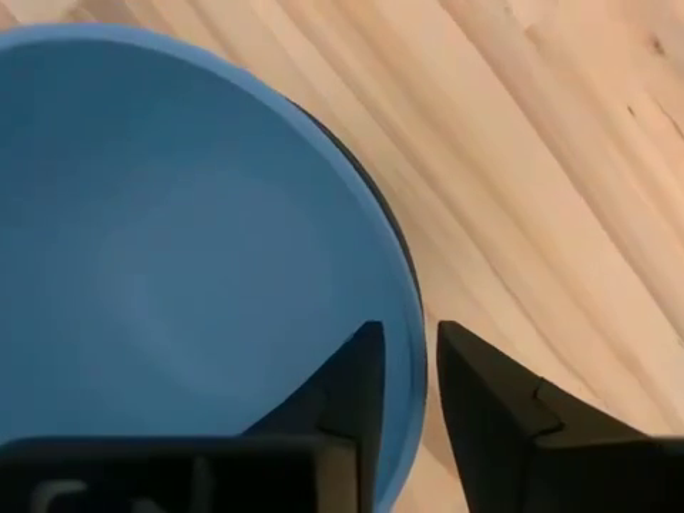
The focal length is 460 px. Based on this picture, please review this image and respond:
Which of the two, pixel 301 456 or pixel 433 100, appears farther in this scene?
pixel 433 100

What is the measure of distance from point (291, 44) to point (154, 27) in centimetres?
6.7

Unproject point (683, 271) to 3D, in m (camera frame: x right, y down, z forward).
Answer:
(0.172, 0.008, 0.220)

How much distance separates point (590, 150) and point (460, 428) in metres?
0.187

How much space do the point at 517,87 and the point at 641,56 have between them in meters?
0.060

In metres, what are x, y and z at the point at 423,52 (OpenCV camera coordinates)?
(0.039, -0.098, 0.219)

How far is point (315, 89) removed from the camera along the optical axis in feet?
0.740

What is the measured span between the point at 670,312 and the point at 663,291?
12 millimetres

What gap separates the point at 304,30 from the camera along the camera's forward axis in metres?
0.223

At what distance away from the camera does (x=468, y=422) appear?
7.8 cm

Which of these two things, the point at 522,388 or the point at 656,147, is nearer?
the point at 522,388

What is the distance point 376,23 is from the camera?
219 millimetres

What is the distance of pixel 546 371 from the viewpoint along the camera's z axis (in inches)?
9.17

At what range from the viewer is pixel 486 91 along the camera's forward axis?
0.219 m

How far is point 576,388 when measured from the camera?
9.15 inches

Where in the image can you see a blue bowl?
[136, 271]

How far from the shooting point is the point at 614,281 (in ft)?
0.734

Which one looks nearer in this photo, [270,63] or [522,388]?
[522,388]
